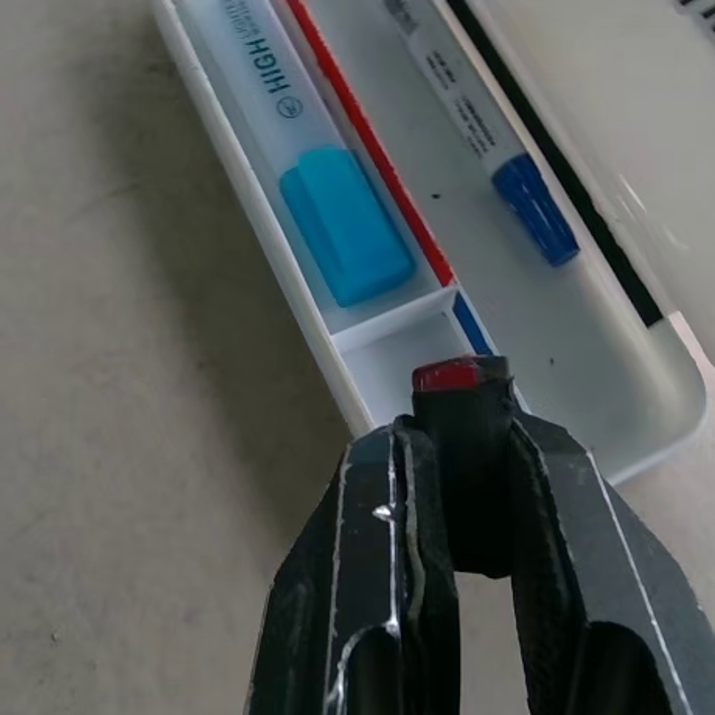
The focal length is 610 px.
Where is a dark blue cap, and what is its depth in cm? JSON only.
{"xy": [519, 185], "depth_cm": 16.7}
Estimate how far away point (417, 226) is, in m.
0.17
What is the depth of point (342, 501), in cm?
7.1
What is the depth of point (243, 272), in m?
0.17
